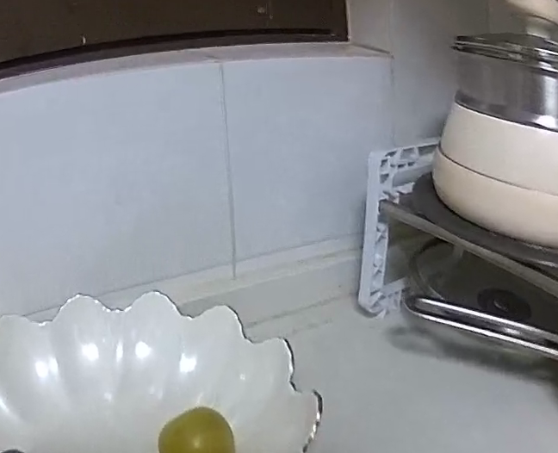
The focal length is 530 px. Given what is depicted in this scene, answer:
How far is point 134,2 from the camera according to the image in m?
0.434

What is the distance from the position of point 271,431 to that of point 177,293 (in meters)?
0.185

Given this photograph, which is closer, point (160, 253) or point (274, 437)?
point (274, 437)

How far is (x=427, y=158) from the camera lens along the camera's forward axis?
19.12 inches

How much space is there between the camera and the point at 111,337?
0.399 metres

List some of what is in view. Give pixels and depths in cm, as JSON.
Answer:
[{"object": "grape", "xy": [196, 439], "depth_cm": 29.8}]

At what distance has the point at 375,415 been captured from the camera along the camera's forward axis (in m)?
0.394

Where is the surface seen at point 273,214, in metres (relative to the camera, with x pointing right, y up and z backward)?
(-0.005, 0.012, -0.499)

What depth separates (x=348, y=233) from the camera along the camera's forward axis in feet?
1.817

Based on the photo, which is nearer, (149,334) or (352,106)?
(149,334)

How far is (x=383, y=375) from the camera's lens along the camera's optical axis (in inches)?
17.43

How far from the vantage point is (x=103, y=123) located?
0.389m

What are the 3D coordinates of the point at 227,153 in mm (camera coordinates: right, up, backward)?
(-42, 63, -454)

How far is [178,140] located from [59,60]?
0.126 meters

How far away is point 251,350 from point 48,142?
0.706ft

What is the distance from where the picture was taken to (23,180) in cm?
36.8

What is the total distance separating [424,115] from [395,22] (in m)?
0.106

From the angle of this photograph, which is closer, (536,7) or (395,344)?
(536,7)
